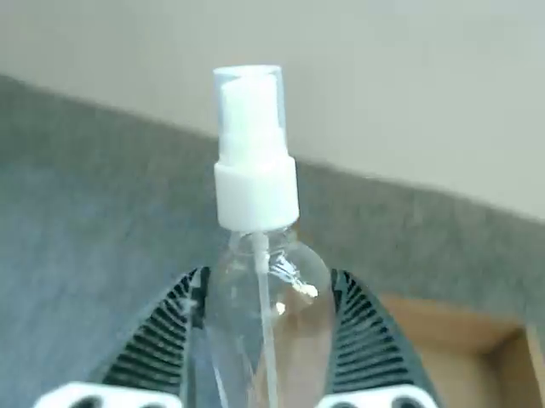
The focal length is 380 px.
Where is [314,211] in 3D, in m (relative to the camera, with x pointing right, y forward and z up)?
(0.029, 0.353, -0.006)

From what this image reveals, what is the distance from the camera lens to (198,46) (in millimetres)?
366

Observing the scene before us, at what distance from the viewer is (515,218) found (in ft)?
1.098

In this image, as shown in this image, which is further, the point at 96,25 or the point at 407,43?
the point at 96,25

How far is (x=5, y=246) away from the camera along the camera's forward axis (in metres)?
0.341

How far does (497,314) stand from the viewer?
0.910 ft

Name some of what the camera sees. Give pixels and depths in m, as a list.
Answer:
- capped bottle (260, 307): 0.109 m

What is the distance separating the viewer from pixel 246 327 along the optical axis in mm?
110

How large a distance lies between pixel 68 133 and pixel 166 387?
45.0 centimetres

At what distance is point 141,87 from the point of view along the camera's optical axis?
0.435 m

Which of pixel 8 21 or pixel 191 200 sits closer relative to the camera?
pixel 191 200

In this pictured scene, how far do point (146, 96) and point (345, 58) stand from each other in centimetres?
24.5

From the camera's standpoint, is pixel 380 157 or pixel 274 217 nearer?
pixel 274 217

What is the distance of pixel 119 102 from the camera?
46.8 cm

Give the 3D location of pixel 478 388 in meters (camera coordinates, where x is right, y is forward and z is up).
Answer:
(0.123, 0.241, -0.116)

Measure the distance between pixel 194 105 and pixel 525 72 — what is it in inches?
12.04

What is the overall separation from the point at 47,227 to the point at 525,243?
1.371 feet

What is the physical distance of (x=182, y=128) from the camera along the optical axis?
448mm
